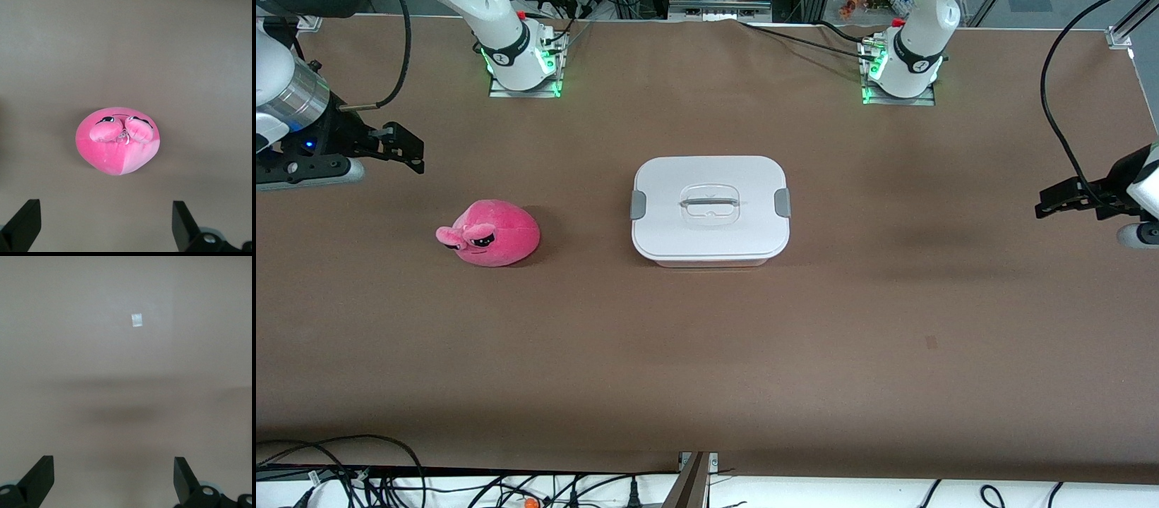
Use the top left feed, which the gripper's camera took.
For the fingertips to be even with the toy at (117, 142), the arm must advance 247 mm.
